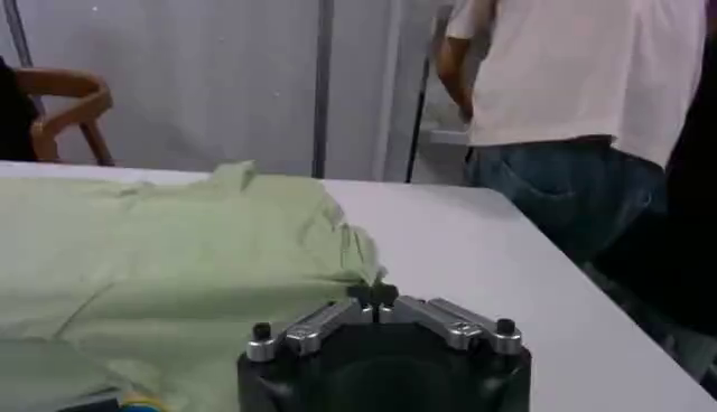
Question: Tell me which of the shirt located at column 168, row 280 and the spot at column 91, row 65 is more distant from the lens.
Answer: spot at column 91, row 65

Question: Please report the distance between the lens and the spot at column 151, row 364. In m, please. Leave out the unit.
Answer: 0.269

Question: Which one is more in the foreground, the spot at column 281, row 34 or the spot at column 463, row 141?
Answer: spot at column 463, row 141

